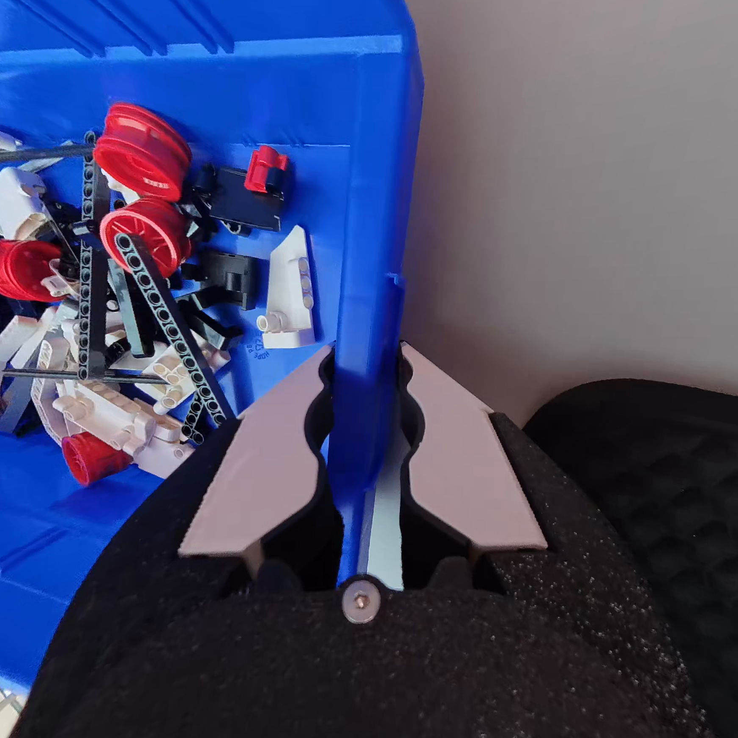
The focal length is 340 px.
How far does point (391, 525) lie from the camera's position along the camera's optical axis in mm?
181

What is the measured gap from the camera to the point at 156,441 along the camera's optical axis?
192 mm

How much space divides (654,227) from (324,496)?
0.154m

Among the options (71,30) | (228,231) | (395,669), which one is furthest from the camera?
(228,231)

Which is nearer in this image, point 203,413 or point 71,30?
point 71,30

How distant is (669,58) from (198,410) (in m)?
0.242

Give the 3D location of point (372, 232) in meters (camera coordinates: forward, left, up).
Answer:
(0.108, -0.001, 0.042)

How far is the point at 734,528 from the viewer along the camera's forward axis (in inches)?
4.83

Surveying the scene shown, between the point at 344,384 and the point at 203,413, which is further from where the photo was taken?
the point at 203,413

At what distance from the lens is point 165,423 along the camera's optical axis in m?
0.194

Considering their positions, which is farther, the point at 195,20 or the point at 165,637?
the point at 195,20

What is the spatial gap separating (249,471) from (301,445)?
0.043ft

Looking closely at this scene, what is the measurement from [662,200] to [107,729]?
0.644 feet

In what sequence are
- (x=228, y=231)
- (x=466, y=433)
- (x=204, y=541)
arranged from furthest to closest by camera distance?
1. (x=228, y=231)
2. (x=466, y=433)
3. (x=204, y=541)

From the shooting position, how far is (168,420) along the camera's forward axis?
0.644 ft

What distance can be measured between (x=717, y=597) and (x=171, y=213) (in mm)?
277

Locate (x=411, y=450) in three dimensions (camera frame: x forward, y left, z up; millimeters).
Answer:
(89, -11, -22)

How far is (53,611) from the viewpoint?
0.143 meters

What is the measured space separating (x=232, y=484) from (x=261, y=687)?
3.9cm

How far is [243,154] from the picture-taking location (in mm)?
159

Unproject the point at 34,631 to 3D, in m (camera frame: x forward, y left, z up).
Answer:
(0.135, 0.133, -0.105)

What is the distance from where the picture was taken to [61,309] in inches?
7.60

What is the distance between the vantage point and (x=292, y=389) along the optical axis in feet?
0.347
